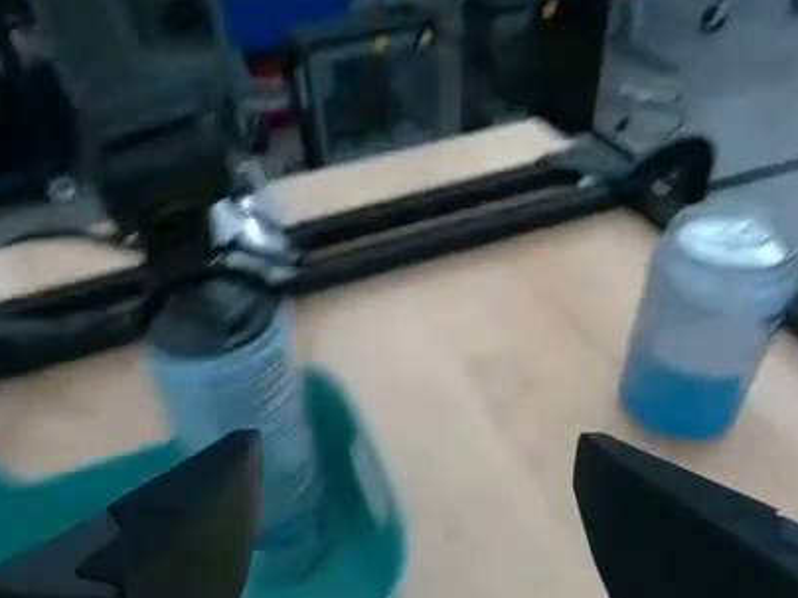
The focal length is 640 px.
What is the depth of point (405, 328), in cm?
45.5
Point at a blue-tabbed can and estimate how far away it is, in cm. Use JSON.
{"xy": [721, 285], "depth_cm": 28.9}
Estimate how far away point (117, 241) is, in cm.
57.8
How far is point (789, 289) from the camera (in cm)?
29.0
